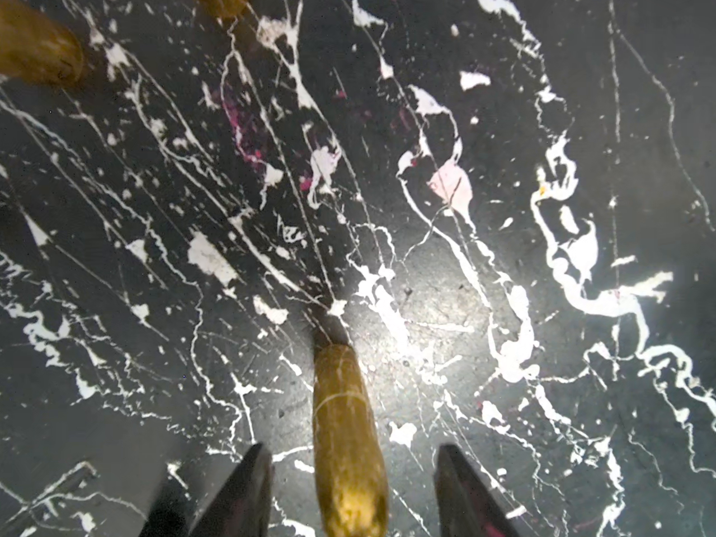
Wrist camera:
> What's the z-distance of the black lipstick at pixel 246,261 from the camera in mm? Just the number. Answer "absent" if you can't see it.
absent
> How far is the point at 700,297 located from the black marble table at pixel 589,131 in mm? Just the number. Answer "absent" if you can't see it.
90
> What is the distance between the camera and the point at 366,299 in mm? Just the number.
145
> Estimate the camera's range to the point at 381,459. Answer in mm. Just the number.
101
